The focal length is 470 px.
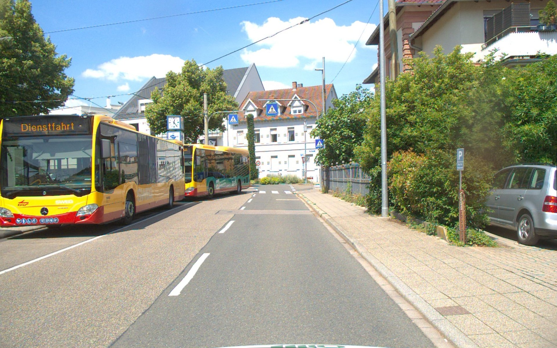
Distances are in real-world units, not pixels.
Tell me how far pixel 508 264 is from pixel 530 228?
303 cm

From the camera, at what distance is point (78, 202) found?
11.4 metres

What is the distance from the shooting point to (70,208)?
1142 cm

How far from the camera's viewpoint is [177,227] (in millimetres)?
13321

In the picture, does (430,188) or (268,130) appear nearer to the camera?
(430,188)

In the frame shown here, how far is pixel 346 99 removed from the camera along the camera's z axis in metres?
29.0

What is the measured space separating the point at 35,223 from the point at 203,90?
108ft

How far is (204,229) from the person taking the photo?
41.8 ft

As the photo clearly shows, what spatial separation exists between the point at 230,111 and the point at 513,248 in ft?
121

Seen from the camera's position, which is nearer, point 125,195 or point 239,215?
point 125,195

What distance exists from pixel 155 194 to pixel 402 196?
9320 mm

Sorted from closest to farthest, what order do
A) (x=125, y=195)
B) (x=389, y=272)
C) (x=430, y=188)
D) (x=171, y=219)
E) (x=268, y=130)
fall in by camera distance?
(x=389, y=272) < (x=430, y=188) < (x=125, y=195) < (x=171, y=219) < (x=268, y=130)

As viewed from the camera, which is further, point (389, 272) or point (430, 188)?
point (430, 188)

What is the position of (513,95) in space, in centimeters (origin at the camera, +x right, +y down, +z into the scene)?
(655, -205, 1328)

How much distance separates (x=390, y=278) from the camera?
676cm

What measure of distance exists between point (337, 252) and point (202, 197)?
1872 cm

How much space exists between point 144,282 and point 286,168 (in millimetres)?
57357

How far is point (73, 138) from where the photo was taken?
11.6m

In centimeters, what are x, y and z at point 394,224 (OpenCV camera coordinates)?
(282, 129, 1188)

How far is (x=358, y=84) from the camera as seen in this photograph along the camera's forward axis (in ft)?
94.0

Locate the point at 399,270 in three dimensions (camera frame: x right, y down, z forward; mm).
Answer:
(1770, 1443, 7116)

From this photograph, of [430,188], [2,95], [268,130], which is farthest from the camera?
[268,130]

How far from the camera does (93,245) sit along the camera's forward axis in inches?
404
